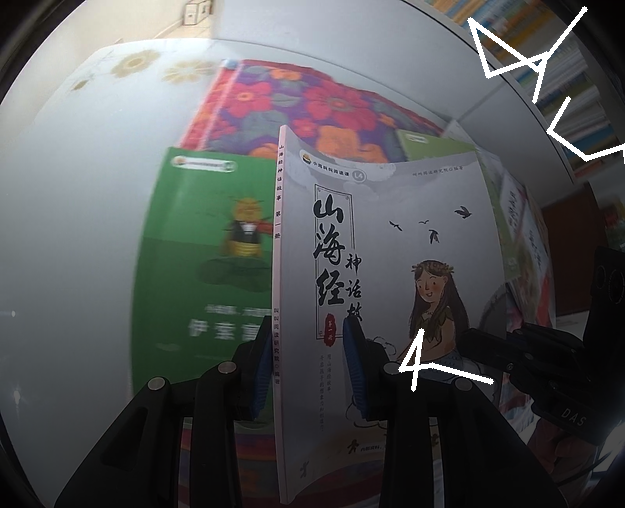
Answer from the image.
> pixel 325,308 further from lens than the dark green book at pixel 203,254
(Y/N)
N
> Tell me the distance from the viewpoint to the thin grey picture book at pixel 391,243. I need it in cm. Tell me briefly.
The thin grey picture book at pixel 391,243 lies at roughly 14.4 cm from the camera.
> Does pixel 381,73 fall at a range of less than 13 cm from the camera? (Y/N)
N
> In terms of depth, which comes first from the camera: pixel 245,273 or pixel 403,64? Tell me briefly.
Comparing pixel 245,273 and pixel 403,64, the smaller distance from the camera belongs to pixel 245,273.
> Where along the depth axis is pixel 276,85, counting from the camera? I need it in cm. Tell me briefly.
The distance from the camera to pixel 276,85 is 22.7 cm.
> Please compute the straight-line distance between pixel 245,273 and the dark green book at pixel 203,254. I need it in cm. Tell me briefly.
Going straight from pixel 245,273 to the dark green book at pixel 203,254 covers 3.3 cm.
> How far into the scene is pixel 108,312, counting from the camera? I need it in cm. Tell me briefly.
The estimated depth of pixel 108,312 from the camera is 13.3 cm.
